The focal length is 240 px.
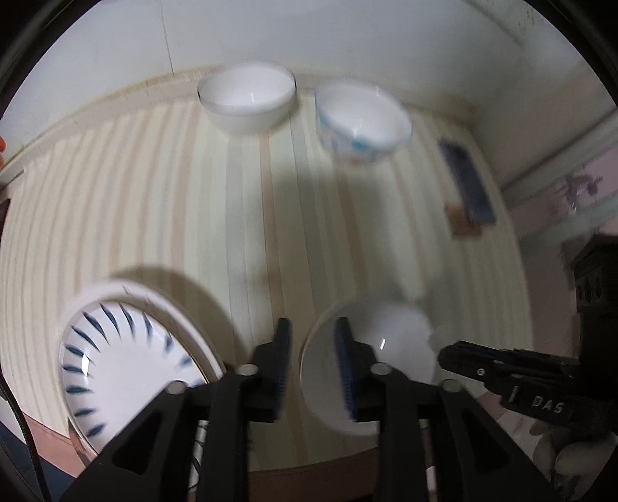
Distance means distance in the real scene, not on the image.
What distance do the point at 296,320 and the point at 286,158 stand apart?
0.177 m

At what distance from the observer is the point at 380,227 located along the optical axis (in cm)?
25.5

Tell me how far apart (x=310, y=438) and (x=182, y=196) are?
0.278 meters

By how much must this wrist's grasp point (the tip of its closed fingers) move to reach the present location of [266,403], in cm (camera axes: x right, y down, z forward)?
(-1.4, 1.1, -6.6)

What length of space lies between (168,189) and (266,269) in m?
0.143

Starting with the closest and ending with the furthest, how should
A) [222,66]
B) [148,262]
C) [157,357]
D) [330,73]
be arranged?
[157,357], [148,262], [222,66], [330,73]

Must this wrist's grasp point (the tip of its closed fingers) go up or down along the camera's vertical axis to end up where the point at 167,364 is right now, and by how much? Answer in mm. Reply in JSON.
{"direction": "down", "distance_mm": 57}

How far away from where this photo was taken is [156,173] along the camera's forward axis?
8.52 inches

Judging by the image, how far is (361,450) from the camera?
0.190m

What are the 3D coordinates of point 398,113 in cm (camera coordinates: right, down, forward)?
(10.7, -18.1, 23.7)

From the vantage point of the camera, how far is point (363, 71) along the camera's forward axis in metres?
0.269

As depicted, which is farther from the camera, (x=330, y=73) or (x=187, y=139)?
(x=330, y=73)

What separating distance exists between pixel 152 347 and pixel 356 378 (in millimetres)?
187

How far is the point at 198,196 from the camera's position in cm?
22.1

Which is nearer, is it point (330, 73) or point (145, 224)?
point (145, 224)

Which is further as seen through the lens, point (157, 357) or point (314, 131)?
point (314, 131)

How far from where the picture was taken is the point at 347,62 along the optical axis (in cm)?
25.2

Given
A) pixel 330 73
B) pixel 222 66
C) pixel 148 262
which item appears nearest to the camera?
pixel 148 262

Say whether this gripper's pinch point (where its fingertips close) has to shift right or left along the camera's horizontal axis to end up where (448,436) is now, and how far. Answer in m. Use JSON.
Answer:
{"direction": "right", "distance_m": 0.038}

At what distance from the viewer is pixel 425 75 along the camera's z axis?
10.53 inches

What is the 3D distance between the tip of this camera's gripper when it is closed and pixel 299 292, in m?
0.090

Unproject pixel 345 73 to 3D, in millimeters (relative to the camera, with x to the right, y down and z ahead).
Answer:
(49, -277, 268)

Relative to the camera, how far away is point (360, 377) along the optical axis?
0.073 m

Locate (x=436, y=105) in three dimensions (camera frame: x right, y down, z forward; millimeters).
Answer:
(232, -289, 326)

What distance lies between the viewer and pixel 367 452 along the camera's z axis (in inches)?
7.48

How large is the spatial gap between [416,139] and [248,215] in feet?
0.923

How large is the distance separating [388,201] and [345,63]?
0.724 ft
